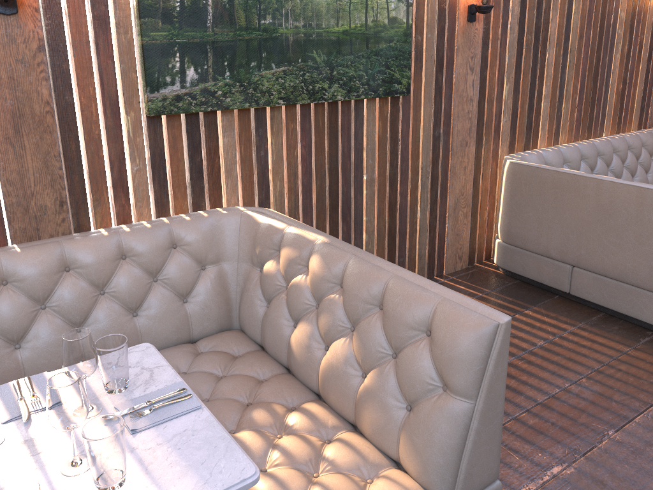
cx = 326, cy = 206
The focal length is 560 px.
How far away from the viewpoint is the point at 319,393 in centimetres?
228

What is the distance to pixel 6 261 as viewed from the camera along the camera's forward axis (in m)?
2.30

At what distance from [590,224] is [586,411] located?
131cm

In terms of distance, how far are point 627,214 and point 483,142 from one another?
1151mm

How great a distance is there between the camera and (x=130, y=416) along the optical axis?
61.4 inches

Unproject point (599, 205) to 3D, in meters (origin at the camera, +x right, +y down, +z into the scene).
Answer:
(1.68, -0.01, 3.47)

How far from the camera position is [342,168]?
3.43 metres

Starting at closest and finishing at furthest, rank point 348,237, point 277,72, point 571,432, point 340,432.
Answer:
point 340,432 → point 571,432 → point 277,72 → point 348,237

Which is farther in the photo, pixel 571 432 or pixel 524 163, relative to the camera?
pixel 524 163

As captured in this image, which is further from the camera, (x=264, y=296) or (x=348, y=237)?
(x=348, y=237)

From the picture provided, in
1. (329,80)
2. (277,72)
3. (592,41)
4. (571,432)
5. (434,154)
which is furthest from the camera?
(592,41)

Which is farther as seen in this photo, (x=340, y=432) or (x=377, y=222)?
(x=377, y=222)

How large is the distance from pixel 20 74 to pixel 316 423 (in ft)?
6.06

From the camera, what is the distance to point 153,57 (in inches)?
101

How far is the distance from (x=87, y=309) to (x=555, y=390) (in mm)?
2250

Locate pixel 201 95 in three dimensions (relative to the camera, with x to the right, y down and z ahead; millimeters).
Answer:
(-609, -541, 2740)

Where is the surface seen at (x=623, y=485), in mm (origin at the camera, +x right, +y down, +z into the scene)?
(1155, 1082, 2196)

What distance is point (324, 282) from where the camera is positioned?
2280 mm

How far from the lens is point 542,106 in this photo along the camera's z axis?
4.46m

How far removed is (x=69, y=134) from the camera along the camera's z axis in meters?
2.50

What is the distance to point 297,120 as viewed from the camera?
10.5ft

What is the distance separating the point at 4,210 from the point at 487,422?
2.12 metres

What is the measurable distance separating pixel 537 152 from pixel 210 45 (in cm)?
270
